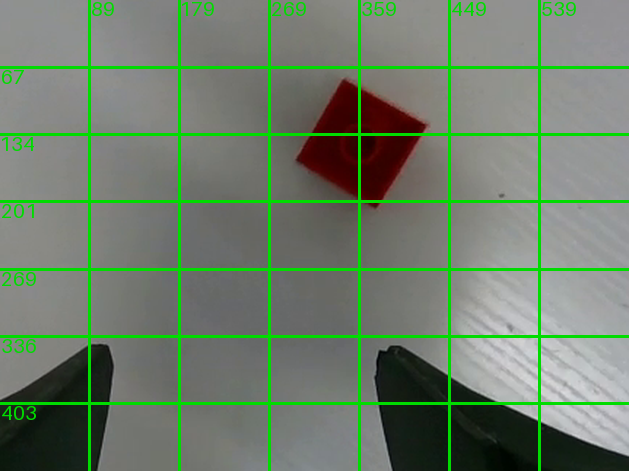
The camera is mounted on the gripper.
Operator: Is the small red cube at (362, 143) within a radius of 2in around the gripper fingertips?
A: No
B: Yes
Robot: A
